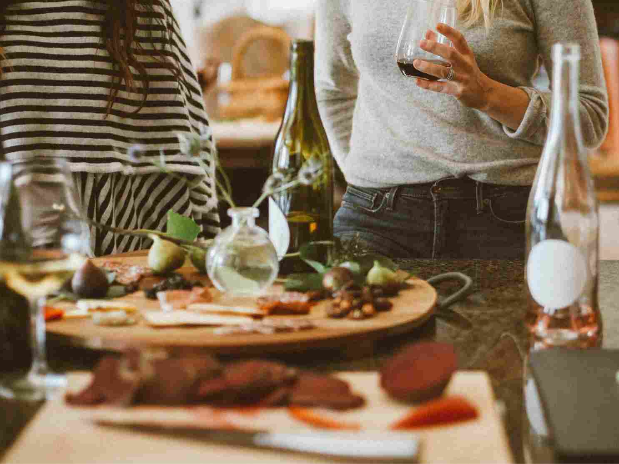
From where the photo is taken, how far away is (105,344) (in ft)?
2.94

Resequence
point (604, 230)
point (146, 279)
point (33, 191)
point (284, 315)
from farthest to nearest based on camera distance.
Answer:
point (604, 230)
point (146, 279)
point (284, 315)
point (33, 191)

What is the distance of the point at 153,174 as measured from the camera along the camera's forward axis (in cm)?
175

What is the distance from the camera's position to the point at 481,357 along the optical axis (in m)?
0.90

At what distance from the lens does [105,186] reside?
1.71 meters

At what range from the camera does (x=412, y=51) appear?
130cm

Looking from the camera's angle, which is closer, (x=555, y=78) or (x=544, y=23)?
(x=555, y=78)

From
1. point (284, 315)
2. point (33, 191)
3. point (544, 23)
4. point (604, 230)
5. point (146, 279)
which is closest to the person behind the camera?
point (33, 191)

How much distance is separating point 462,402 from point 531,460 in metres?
0.08

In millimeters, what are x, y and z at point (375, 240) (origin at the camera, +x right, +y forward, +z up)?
(129, 1731, -16)

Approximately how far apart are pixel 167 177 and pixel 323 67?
0.45 metres

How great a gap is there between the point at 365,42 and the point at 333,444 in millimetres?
1214

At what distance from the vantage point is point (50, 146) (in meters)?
1.67

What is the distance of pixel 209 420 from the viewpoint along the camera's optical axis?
27.7 inches

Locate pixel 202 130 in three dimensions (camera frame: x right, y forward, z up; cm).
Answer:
(-22, 183, 21)

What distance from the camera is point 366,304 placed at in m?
0.99

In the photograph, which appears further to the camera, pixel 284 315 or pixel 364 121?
pixel 364 121

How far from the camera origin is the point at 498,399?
78cm

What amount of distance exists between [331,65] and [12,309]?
1.19m

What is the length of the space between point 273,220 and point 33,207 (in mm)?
473

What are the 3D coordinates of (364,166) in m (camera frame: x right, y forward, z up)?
(0.11, 1.78, 0.13)

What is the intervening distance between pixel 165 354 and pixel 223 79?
350 cm

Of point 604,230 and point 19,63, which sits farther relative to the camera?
point 604,230
